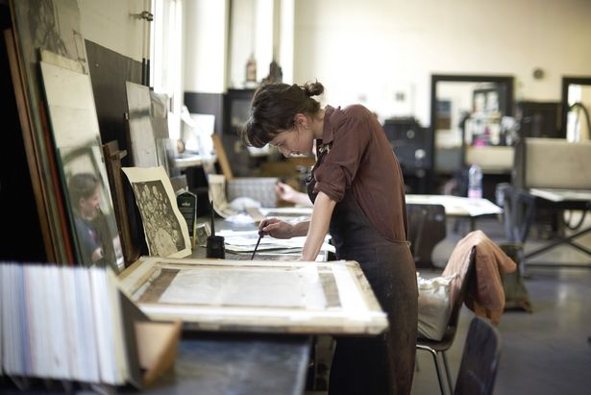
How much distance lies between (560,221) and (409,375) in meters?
7.83

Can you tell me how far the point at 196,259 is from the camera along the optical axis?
7.33 ft

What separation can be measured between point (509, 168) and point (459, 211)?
668cm

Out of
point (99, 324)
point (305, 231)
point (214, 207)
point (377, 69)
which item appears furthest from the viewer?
point (377, 69)

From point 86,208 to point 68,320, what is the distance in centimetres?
65

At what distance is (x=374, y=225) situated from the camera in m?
2.52

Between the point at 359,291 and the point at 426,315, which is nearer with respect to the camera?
the point at 359,291

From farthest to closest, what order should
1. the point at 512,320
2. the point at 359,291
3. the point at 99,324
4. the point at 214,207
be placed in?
the point at 512,320
the point at 214,207
the point at 359,291
the point at 99,324

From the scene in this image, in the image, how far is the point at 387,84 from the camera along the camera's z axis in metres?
12.1

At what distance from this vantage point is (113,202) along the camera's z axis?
2.33 meters

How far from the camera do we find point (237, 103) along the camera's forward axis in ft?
21.6

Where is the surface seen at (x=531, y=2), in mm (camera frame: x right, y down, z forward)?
(4086, -3372, 12062)

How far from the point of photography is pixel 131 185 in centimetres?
246

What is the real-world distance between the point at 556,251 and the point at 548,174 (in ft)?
6.63

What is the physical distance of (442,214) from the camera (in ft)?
18.8

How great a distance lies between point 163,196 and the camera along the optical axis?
276cm

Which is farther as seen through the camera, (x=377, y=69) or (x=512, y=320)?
(x=377, y=69)

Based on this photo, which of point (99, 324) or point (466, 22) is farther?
point (466, 22)

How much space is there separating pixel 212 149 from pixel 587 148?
162 inches

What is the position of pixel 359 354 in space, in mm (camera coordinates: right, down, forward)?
(226, 551, 2453)

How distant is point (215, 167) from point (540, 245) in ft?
18.4

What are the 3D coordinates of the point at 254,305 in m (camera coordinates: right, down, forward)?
(-0.10, 0.25, 1.64)

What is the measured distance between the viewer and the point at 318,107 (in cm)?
252
